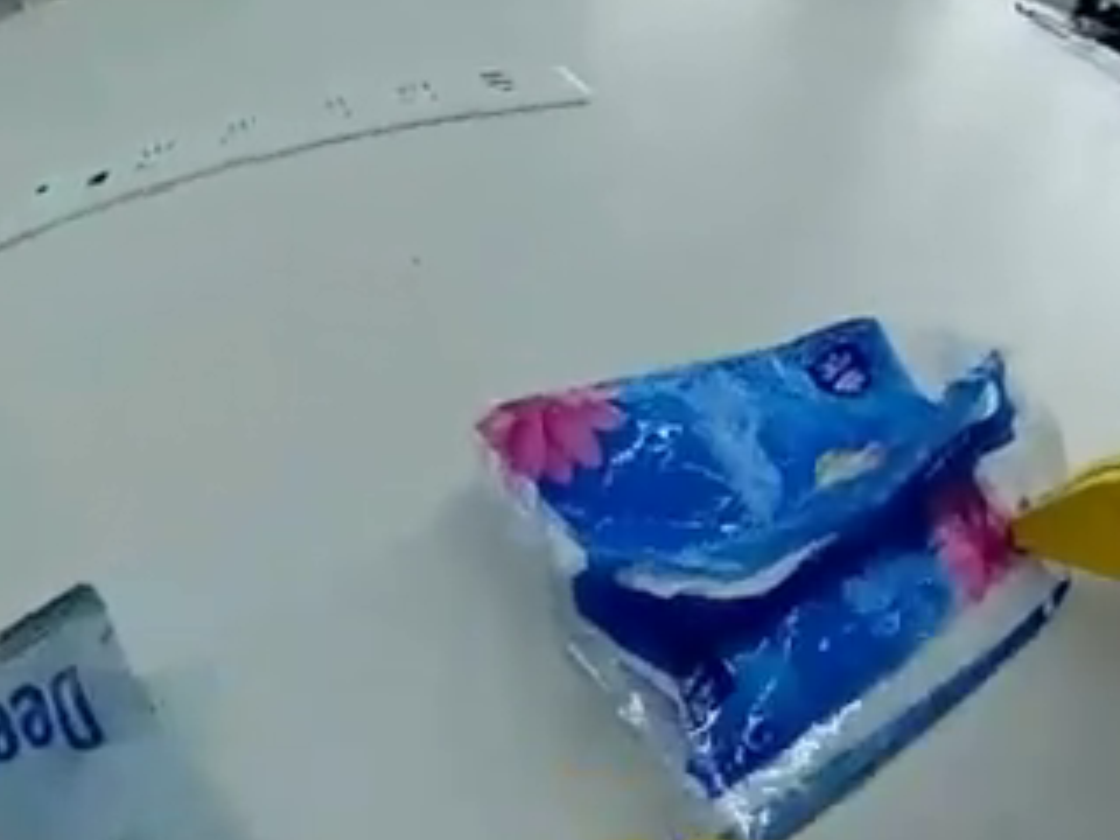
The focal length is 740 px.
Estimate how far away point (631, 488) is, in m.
0.165
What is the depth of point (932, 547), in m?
0.184
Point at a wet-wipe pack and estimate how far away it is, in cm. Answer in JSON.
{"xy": [775, 523], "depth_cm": 16.5}
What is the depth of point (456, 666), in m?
0.148
